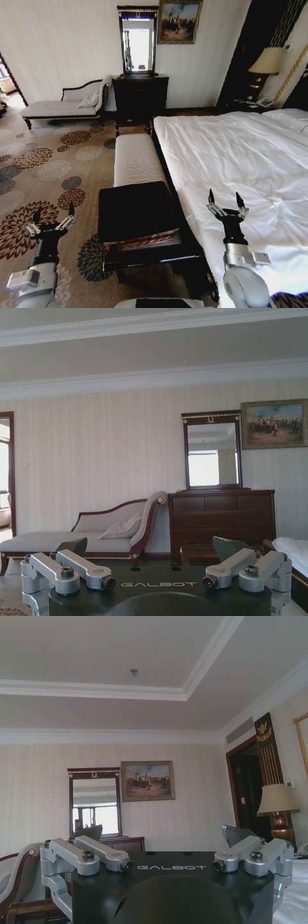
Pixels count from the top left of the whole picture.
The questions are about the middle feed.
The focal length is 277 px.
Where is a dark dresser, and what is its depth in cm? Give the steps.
Position in the image: (222, 521)
Opposite edges: (170, 527), (274, 520)
Span in the image = √((274 − 170)² + (527 − 520)²) = 104 px
Physical span ≈ 111.9 cm
Depth = focal length × physical span / span in the image = 277 × 111.9 / 104 = 298.0 cm
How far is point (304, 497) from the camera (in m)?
3.381
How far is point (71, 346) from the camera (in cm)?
282.3
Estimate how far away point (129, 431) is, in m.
3.620
